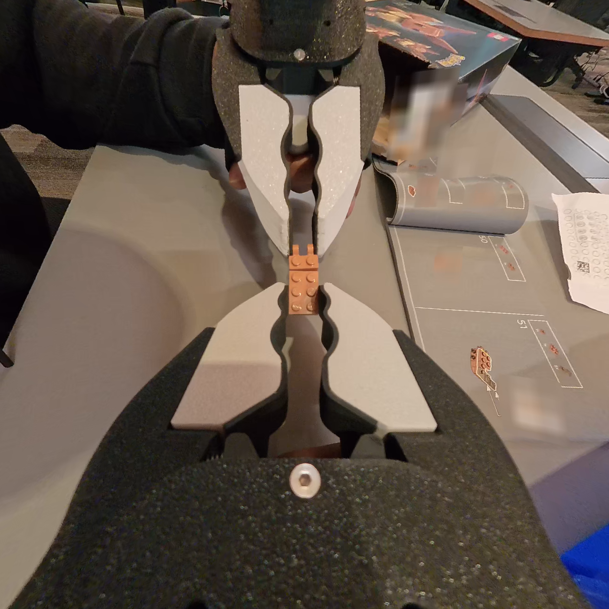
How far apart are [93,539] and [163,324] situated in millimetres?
151

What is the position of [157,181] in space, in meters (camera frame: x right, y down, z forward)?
(-0.147, -0.123, 0.255)

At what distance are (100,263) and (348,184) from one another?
195mm

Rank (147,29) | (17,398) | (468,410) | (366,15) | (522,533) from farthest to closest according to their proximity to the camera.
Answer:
1. (366,15)
2. (147,29)
3. (17,398)
4. (468,410)
5. (522,533)

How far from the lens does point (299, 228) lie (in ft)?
0.796

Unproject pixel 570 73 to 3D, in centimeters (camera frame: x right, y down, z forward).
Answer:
(357.3, -310.5, 342.8)

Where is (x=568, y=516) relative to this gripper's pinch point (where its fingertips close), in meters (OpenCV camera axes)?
(0.152, 0.131, 0.003)

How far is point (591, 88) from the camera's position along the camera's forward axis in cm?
325.3

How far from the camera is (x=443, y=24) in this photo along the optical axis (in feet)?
1.310

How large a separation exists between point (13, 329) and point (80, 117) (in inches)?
8.55

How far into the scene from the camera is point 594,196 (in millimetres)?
276

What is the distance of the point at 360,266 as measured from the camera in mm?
228

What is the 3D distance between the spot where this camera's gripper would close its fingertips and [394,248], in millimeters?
130

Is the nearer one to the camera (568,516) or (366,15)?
(568,516)

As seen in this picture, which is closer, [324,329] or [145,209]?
[324,329]

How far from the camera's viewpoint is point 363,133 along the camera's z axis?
13.8cm

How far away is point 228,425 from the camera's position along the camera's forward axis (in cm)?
6.3

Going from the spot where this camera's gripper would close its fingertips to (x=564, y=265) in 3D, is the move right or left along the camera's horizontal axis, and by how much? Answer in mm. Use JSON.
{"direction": "right", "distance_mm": 262}

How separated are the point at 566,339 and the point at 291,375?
0.228 metres

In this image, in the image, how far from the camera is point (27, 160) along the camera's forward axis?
138.9 centimetres

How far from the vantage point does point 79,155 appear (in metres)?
1.461

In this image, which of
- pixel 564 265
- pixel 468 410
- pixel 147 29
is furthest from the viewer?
pixel 564 265

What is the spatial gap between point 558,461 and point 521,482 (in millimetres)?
169

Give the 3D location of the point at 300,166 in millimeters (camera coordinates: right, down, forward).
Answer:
(-3, -97, 180)

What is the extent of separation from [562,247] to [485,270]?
0.320ft

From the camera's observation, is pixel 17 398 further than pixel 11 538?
Yes

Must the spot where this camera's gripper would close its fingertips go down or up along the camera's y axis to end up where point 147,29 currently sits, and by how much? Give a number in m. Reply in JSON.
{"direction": "up", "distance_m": 0.223}
